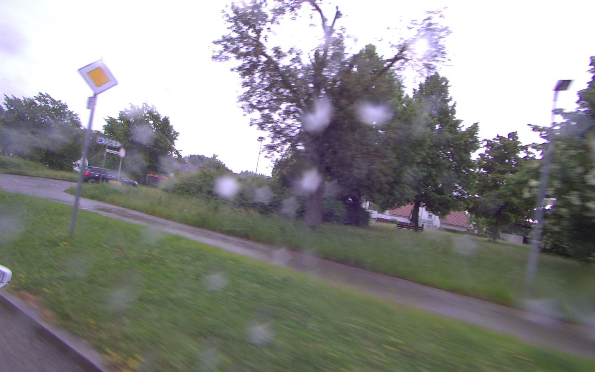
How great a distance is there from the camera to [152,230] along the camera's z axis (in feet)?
21.6

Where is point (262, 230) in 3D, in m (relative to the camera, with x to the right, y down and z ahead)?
(-0.98, 0.95, 8.34)

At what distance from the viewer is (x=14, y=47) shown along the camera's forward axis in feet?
14.1

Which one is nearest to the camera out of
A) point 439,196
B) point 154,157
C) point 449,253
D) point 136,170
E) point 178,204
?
point 449,253

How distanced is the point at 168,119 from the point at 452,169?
29249 mm

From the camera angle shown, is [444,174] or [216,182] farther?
[444,174]

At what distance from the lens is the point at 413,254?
6.85 m

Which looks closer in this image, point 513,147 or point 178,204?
point 178,204

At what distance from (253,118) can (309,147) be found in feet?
6.88

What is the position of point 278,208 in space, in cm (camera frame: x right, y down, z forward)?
(-85, 56, 1284)

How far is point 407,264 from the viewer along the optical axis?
21.9 feet

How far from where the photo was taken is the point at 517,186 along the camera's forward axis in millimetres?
11567

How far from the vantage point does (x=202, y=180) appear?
45.1 feet

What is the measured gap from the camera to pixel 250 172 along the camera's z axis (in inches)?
613

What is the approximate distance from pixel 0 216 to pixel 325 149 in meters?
7.42

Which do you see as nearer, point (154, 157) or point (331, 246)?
point (331, 246)

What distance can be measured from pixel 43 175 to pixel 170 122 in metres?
14.2

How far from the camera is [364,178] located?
9298 millimetres

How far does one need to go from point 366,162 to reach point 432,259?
10.2 ft

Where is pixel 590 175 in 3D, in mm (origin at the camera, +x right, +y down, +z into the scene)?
(6938, -432, 7269)

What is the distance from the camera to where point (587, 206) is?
641cm

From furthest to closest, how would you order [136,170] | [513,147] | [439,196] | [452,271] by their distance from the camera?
[136,170]
[513,147]
[439,196]
[452,271]

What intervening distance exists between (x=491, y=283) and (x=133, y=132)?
34.2 meters
